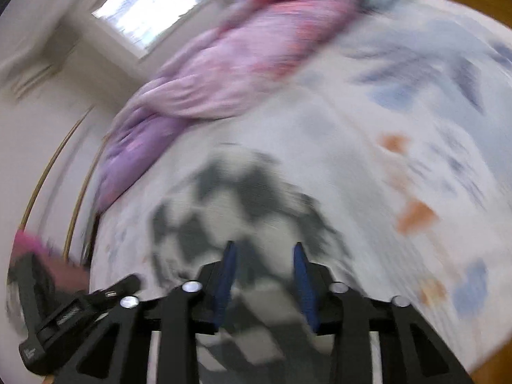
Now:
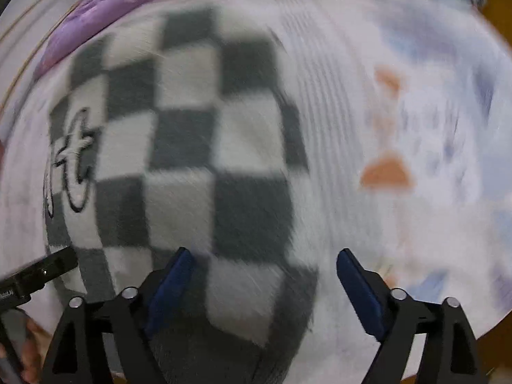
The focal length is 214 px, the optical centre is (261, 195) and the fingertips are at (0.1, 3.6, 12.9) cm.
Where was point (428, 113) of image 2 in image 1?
[431, 147]
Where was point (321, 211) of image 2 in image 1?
[376, 260]
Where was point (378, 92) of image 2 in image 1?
[389, 156]
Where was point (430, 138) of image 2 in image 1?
[439, 167]
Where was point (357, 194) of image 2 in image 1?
[398, 241]
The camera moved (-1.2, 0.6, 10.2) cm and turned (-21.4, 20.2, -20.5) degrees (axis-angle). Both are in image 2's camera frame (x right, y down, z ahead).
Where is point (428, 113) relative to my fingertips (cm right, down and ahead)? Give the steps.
In image 1: (431, 147)
Lens distortion: significant, but it mostly cancels in the depth
With the camera's turn undone = (431, 147) rotated by (21.4, -20.2, 20.5) degrees = (361, 120)
Shift in x = 361 - 428 = -67 px
Pixels from centre = 361 - 261 = 100 px
Depth = (focal length · move right - pixels from centre · move ahead) / shift = (214 · (-1.2) - 100 · 10.2) / (-67) = (-256.8 - 1020) / (-67) = -1276.8 / (-67) = 19.1 cm
Right of the camera ≈ 21.0 cm
Down from the camera ≈ -10.4 cm
Offset = (right, down, depth) - fingertips = (21.0, -10.4, 19.1) - (0.1, 3.6, 12.9) = (20.9, -14.0, 6.2) cm
Would closing now pinch that exact spot? no
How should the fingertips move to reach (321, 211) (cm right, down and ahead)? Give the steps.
In image 1: (376, 260)
Lens distortion: too large to triangulate
Depth ≈ 16.5 cm
Right of the camera = (x - centre x) · depth / focal length = (321 - 261) · 16.5 / 214 = 4.6 cm
Down from the camera = (y - centre y) · depth / focal length = (211 - 195) · 16.5 / 214 = 1.2 cm
Offset = (right, down, depth) - fingertips = (4.6, 1.2, 16.5) - (0.1, 3.6, 12.9) = (4.5, -2.4, 3.6) cm
Would closing now pinch that exact spot? no
